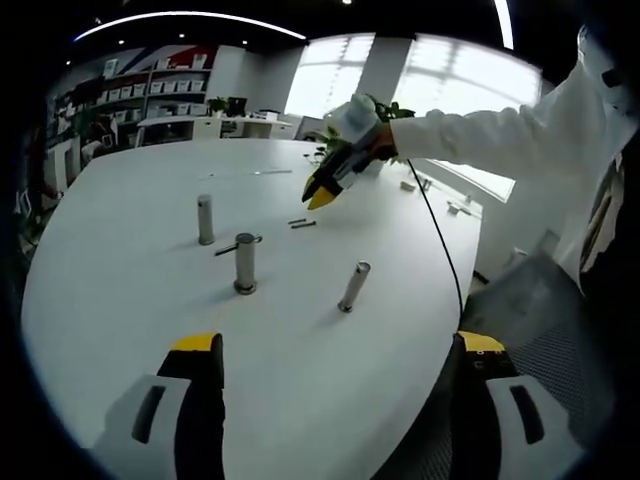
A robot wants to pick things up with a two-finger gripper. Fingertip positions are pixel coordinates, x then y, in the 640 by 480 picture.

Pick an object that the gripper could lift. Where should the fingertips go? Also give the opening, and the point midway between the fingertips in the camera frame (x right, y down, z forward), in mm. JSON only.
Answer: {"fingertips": [[203, 271], [272, 258]], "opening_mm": 76, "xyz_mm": [-96, 20, 198]}

